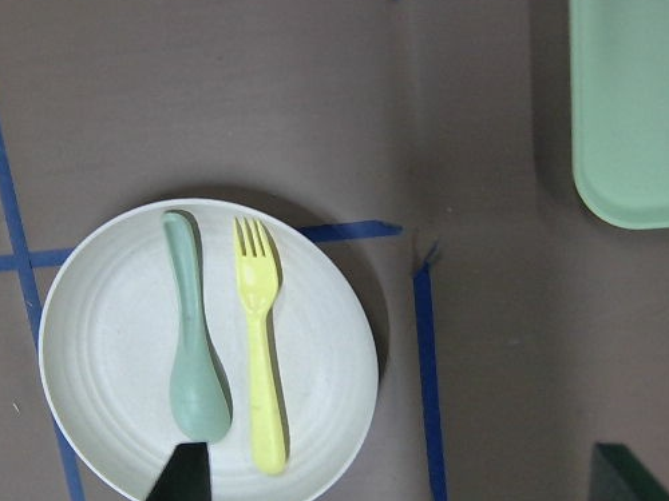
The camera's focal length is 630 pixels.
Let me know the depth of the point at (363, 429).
0.362 metres

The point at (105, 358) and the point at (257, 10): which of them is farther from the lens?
The point at (105, 358)

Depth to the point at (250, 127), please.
0.354 metres

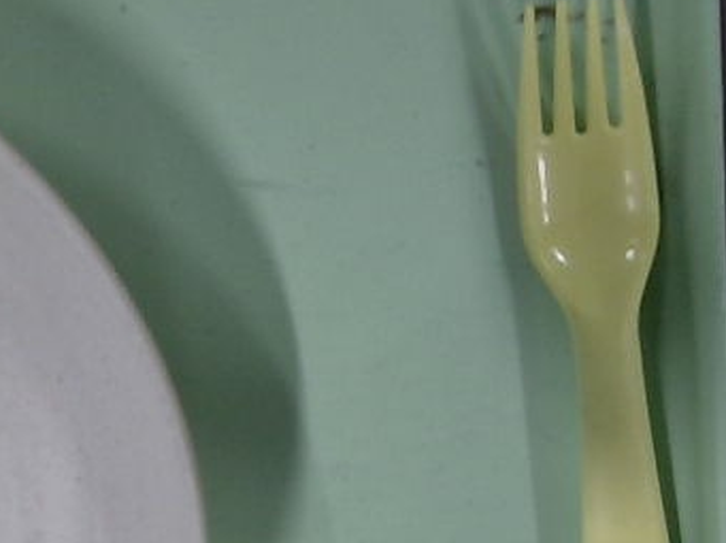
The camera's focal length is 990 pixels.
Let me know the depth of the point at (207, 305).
0.191 metres

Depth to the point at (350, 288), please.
0.189 metres

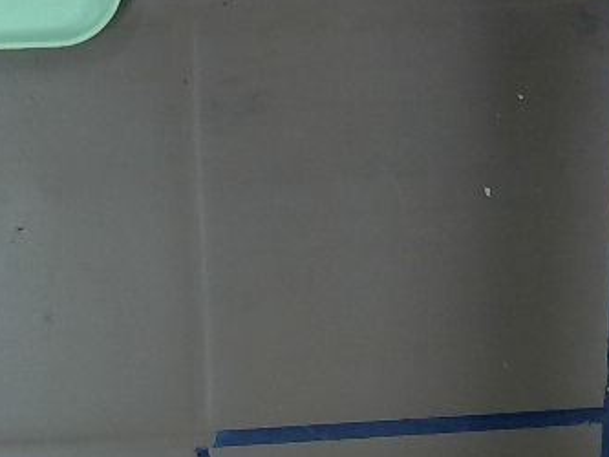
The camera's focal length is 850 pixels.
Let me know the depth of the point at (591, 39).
0.466 metres

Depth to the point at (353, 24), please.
0.443 metres

